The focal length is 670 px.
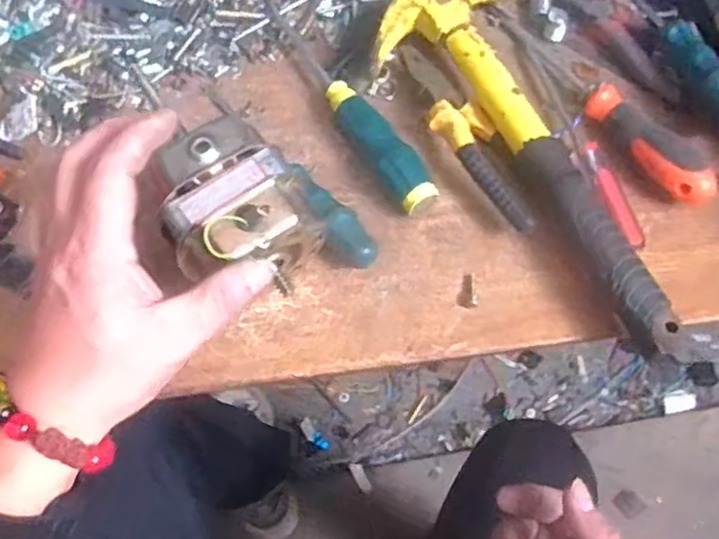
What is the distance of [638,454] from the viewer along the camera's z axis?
1.060 m

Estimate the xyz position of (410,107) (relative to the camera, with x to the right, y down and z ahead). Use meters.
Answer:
(0.036, -0.115, 0.479)

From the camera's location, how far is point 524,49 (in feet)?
1.664

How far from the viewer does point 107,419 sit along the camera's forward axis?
1.012 ft

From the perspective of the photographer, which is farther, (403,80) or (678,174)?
(403,80)

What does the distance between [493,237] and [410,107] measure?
4.40 inches

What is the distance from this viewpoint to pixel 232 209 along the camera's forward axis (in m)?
0.358

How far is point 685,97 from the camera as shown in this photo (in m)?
0.487

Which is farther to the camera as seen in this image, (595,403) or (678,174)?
(595,403)

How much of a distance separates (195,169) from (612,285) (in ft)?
0.812

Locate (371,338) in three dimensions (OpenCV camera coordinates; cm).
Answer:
(0.7, 4.3, 42.2)

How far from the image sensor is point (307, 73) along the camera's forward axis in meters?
0.496

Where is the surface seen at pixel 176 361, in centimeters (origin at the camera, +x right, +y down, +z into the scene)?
(-8.5, 4.3, 31.3)

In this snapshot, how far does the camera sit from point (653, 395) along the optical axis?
3.730ft

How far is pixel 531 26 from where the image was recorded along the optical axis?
0.513 metres

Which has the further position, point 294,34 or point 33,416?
point 294,34

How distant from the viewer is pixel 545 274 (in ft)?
1.451

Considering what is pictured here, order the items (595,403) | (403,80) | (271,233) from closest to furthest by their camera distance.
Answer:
(271,233) < (403,80) < (595,403)

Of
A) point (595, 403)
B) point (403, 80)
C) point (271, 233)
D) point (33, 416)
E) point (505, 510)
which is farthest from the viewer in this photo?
point (595, 403)

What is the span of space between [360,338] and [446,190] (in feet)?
0.398

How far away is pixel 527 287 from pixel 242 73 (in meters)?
0.257

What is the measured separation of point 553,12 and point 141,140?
0.331 metres

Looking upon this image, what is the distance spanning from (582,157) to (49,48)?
1.273 feet
